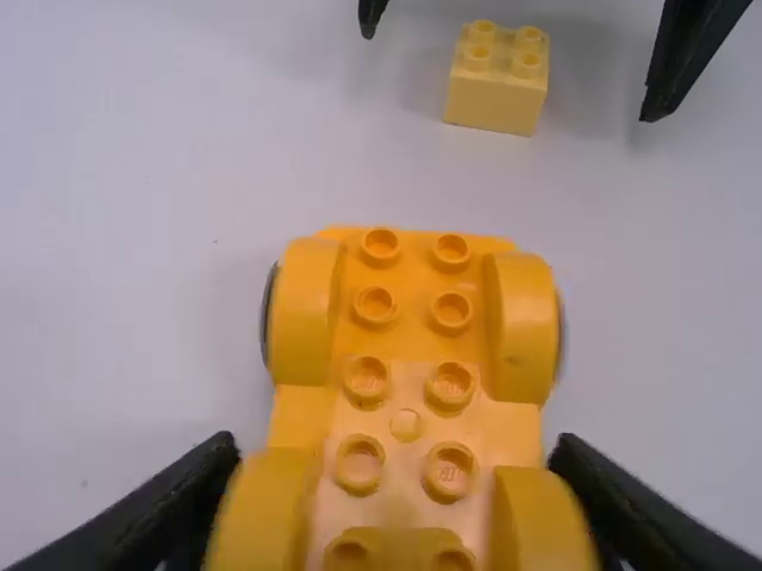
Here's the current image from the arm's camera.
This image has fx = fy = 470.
From fingertips to the yellow block at pixel column 498, row 71, what's the distance?
127 millimetres.
